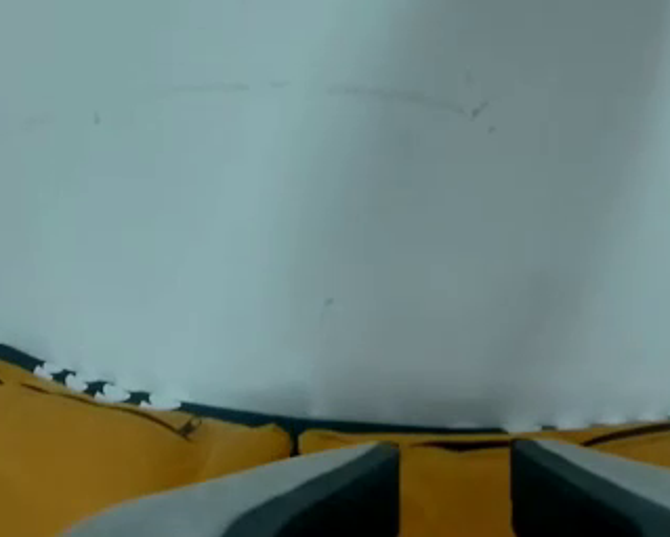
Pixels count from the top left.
[request] Camera distance of pixel (x=246, y=45)? Round it. Tell me briefly.
[reply] Its depth is about 9 inches.
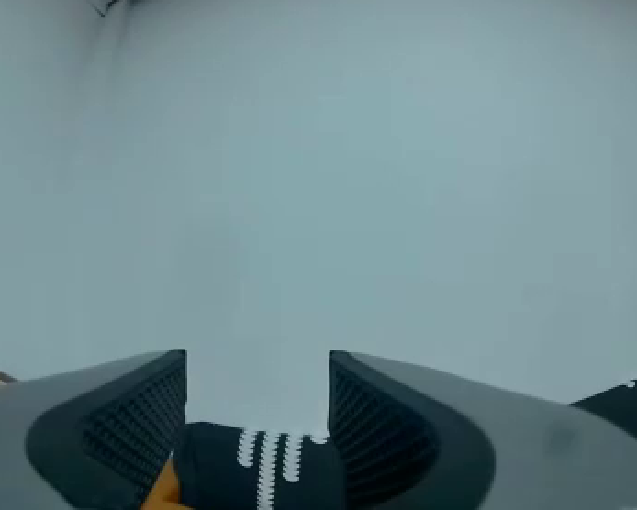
[request] Camera distance of pixel (x=213, y=364)? Round it. Tell me briefly.
[reply] Its depth is about 31 inches.
